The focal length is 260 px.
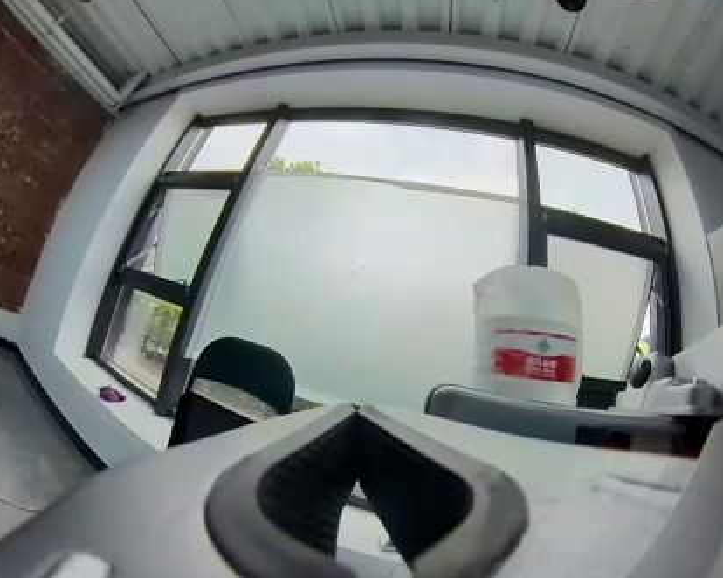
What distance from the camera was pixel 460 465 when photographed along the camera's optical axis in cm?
7.4

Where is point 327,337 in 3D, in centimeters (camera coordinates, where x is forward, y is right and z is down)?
(121.2, -15.8, 23.0)

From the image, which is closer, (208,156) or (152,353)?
(152,353)

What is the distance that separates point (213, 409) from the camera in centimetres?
83.0

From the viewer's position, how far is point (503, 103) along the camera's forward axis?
3.951ft

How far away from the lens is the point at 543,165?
126.6cm

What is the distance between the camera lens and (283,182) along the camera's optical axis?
58.79 inches

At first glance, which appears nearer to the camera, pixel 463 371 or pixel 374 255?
pixel 463 371

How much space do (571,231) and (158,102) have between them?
3.131 meters

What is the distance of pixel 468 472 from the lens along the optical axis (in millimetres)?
71

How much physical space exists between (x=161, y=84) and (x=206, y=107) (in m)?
0.520

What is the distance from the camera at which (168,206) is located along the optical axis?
5.535ft

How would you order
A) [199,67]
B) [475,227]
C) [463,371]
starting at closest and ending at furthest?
[463,371] → [475,227] → [199,67]

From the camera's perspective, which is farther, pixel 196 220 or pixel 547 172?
pixel 196 220

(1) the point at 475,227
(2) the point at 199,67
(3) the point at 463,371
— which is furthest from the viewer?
(2) the point at 199,67

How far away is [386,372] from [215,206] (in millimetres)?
1513

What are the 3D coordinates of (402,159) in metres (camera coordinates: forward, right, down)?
(1.411, 0.241, -0.746)

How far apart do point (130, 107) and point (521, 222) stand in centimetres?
344.1

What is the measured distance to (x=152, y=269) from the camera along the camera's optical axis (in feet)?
5.399

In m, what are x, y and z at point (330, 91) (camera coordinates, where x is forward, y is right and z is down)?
(1.418, -0.189, -1.258)

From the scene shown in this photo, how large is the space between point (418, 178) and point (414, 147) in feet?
0.798

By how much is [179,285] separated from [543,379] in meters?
1.670

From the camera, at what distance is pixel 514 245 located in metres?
1.179
